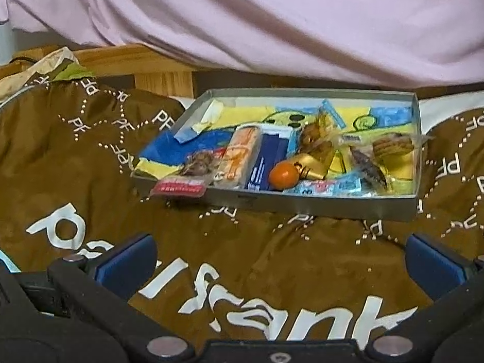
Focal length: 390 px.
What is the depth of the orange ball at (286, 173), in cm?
44.0
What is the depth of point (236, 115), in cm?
63.2
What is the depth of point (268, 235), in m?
0.394
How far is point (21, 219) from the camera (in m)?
0.329
